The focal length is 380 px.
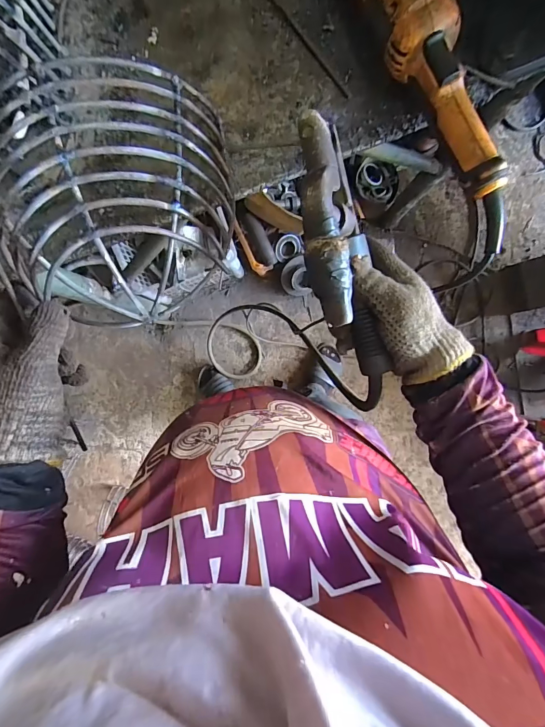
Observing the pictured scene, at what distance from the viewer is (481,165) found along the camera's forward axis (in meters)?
0.305

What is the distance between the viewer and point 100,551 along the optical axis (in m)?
0.249

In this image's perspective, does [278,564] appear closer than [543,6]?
Yes

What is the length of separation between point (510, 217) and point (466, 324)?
1.240ft

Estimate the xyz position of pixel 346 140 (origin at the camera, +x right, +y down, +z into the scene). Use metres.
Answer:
(0.074, -0.224, 0.378)

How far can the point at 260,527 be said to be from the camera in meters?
0.240

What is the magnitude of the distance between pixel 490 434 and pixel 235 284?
1.046m

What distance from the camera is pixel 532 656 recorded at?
0.159 meters

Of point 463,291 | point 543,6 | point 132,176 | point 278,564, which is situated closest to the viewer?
point 278,564

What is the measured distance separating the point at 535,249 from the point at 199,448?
1.380 metres

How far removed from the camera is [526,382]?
1.266m

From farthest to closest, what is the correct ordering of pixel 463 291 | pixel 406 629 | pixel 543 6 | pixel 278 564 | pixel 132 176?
pixel 463 291 → pixel 543 6 → pixel 132 176 → pixel 278 564 → pixel 406 629

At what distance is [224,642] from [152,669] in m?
0.030

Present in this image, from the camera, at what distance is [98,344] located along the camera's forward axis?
128.6 cm

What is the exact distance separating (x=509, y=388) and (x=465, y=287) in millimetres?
392

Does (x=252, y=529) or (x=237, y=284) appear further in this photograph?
(x=237, y=284)

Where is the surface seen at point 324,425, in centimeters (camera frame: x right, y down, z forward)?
(4.4, 5.3, 32.1)

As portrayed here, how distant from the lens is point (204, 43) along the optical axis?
379 millimetres

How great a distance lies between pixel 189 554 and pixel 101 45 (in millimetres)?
481

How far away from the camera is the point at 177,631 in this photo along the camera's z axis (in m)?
0.166

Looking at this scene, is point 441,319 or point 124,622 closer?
point 124,622

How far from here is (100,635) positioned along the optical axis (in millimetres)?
167

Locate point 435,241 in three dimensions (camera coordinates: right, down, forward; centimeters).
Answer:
(54.9, -40.9, 126.1)
